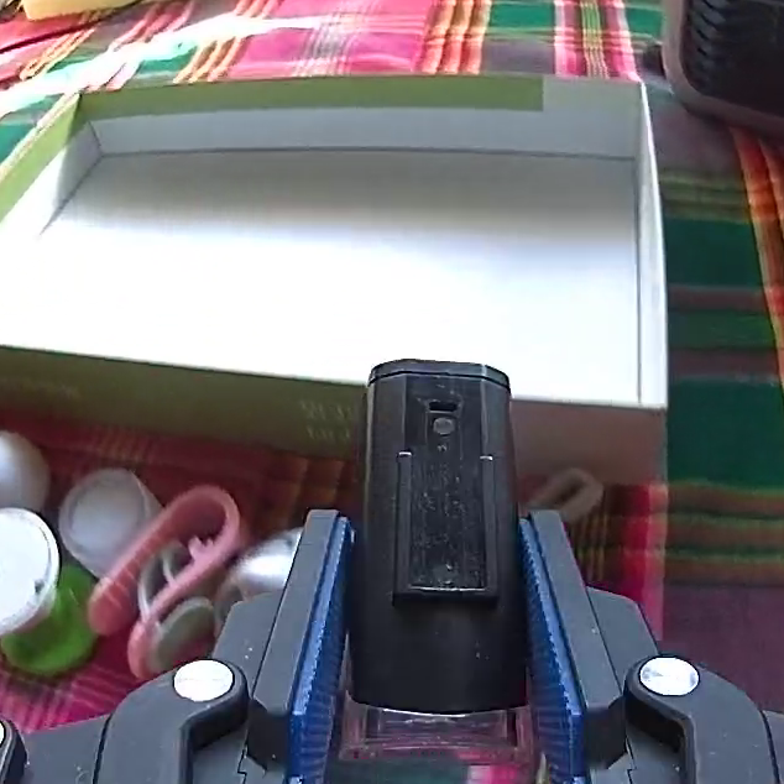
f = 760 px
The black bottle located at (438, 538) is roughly 2.4 cm across.
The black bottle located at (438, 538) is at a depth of 10.7 cm.
